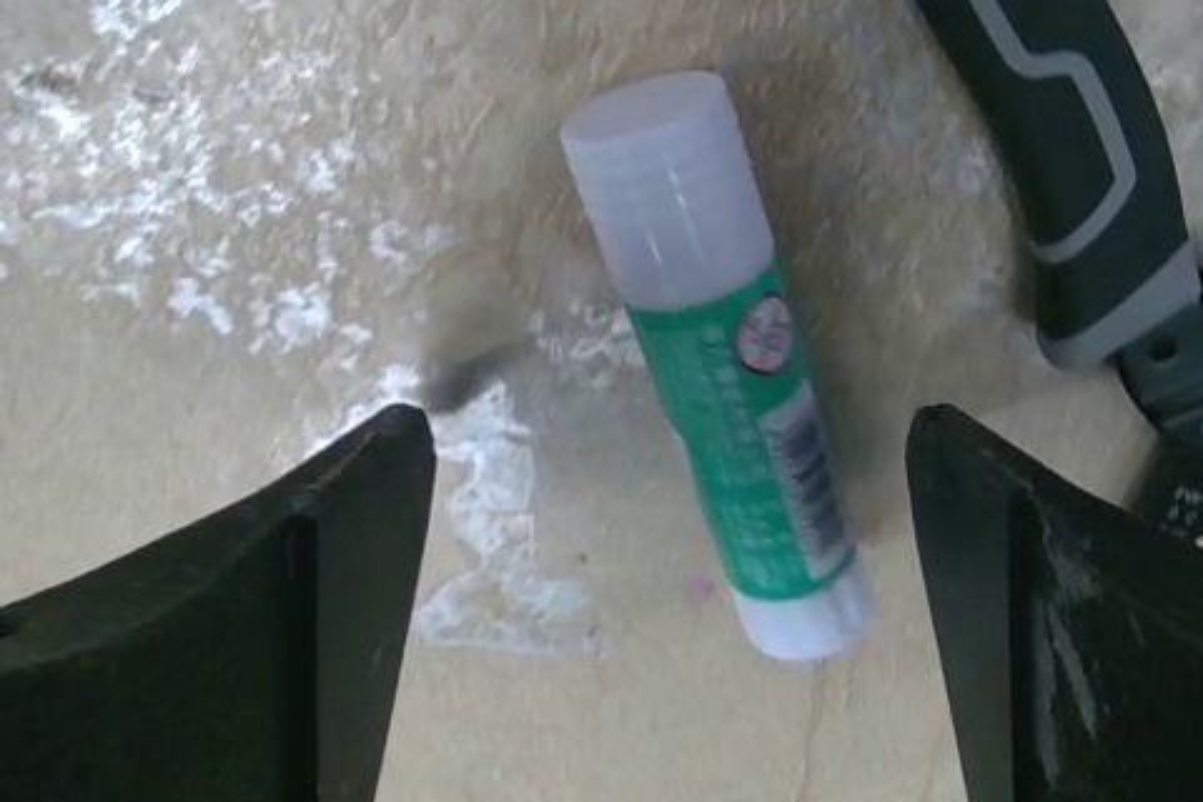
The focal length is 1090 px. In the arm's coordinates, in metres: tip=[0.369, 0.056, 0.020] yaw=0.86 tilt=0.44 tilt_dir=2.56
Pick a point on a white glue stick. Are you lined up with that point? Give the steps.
White glue stick: at (657, 154)
Spot straight below the gripper: (673, 457)
Error right in the picture ~ 0.000 m
Error up in the picture ~ 0.051 m
Picture right, in the arm's axes = (cos(yaw), sin(yaw)) = (cos(0.86), sin(0.86)) = (0.652, 0.758)
Picture up, in the arm's axes = (-sin(yaw), cos(yaw)) = (-0.758, 0.652)
Move = error right * picture right + error up * picture up = 0.000 * (0.652, 0.758) + 0.051 * (-0.758, 0.652) = (-0.039, 0.033) m
Target = tip + move = (0.369, 0.056) + (-0.039, 0.033) = (0.330, 0.089) m
Distance to move = sqrt((-0.039)**2 + 0.033**2) = 0.051 m
Lined up (within 0.02 m)? 0.051 >= 0.02, so no
